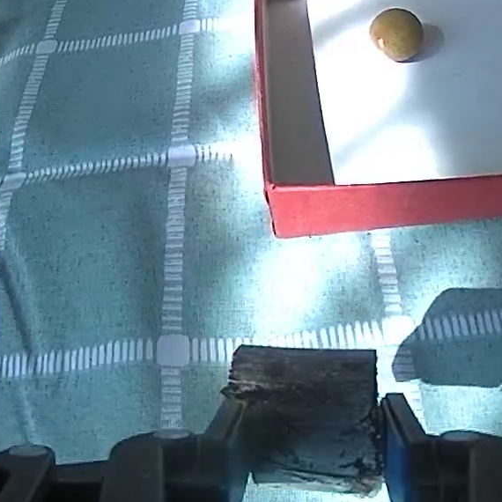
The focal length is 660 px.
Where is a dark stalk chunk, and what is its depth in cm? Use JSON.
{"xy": [306, 431], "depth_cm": 14.1}
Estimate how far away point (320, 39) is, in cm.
35.1
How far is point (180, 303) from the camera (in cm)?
26.4
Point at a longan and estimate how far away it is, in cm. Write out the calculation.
Location: (396, 33)
Opposite edges: (378, 14), (419, 55)
Apparent span = √((419 - 378)² + (55 - 14)²) = 58 px
True span ≈ 3.0 cm
Distance from the camera = focal length · true span / apparent span = 660 · 3.0 / 58 = 34.1 cm
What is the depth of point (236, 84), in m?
0.34
